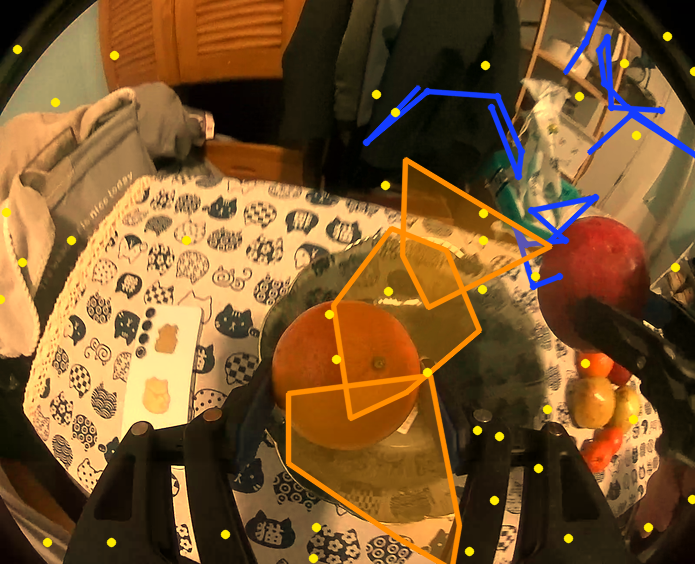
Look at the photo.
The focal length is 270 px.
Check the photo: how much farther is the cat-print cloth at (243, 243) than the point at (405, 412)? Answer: 18.7 cm.
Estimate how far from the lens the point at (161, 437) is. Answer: 6.1 cm.
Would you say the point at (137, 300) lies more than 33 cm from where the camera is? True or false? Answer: False.
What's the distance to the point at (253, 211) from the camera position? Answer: 29.7 cm.
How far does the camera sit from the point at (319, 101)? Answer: 41.6 cm.
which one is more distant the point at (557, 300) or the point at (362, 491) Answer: The point at (362, 491).
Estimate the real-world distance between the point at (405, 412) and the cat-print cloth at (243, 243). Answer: 25.4 cm.
